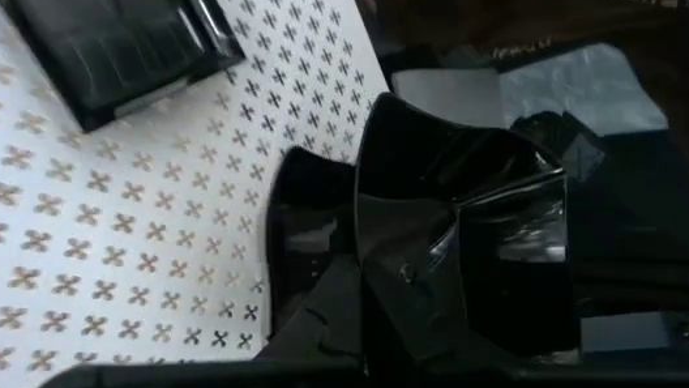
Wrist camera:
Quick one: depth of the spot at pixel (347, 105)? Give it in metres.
0.215 m

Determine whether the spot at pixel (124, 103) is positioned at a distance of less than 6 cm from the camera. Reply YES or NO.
NO

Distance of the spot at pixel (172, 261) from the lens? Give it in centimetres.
14.9 cm

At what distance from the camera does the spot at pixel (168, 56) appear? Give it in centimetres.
13.6 cm

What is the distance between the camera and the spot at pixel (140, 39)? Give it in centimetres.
13.2 cm

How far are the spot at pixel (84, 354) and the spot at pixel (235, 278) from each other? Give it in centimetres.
5.7 cm

